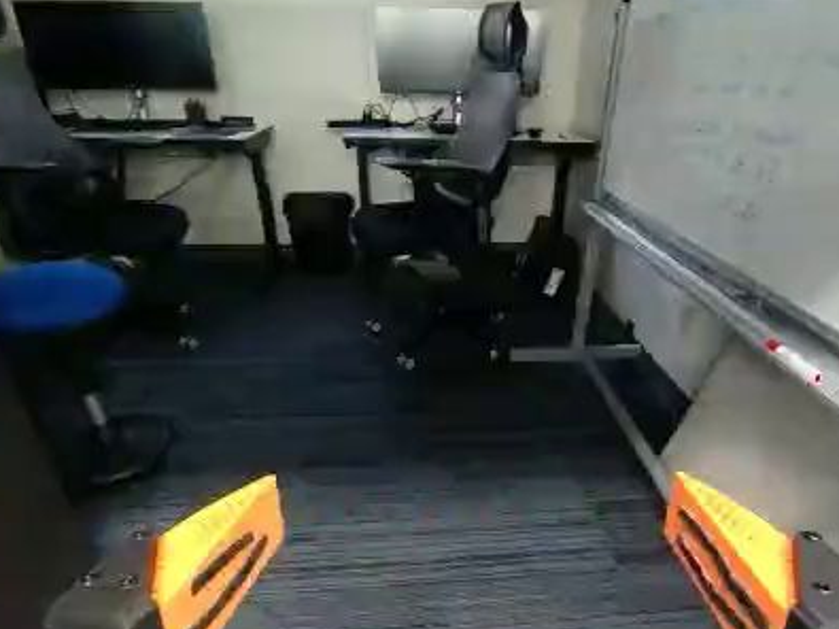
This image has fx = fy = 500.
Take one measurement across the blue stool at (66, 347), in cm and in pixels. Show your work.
Actual span ≈ 60.0 cm
Edges: (39, 261), (110, 484)
Span in the image = √((110 - 39)² + (484 - 261)²) = 234 px
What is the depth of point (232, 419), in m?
1.694
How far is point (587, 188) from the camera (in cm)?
263.3
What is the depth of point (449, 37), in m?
2.495
